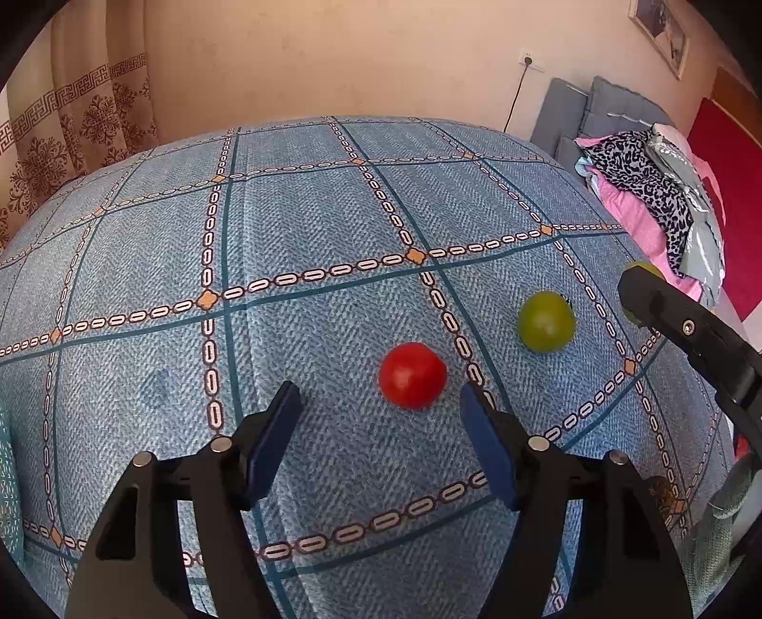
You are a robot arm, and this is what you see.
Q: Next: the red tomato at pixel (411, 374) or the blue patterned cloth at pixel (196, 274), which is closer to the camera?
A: The red tomato
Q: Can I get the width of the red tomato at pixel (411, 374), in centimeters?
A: 2.8 centimeters
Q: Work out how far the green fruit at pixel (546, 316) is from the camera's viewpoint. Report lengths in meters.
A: 0.137 meters
